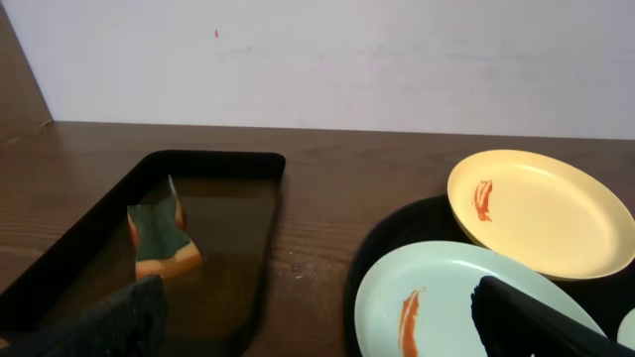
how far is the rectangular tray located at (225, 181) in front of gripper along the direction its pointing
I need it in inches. About 12.7 in
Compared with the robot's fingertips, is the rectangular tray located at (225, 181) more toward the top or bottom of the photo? Top
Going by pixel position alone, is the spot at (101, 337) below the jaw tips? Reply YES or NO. YES
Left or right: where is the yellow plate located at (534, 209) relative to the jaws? Right
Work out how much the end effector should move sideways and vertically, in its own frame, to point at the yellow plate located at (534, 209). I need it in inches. Right: 9.7 in and down: 4.8 in
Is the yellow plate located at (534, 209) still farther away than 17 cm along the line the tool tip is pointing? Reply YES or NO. YES
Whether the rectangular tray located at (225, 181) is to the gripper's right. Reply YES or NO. NO
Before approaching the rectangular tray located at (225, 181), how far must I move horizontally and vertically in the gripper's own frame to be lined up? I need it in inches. Left: 5.1 in and down: 4.9 in
